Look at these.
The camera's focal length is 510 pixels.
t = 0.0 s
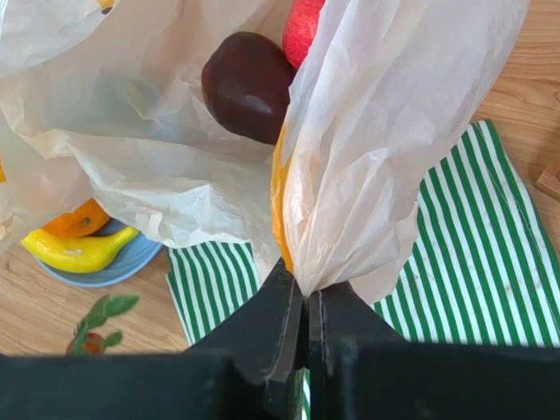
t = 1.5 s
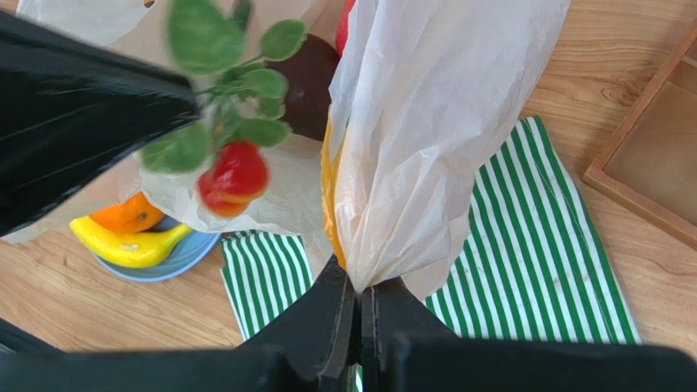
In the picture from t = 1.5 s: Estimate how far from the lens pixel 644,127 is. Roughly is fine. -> About 34 cm.
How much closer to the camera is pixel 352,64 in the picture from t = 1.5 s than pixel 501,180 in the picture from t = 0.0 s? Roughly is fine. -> 22 cm.
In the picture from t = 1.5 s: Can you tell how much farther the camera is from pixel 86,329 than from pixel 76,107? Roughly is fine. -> About 36 cm.
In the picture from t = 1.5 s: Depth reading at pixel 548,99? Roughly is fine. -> About 37 cm.
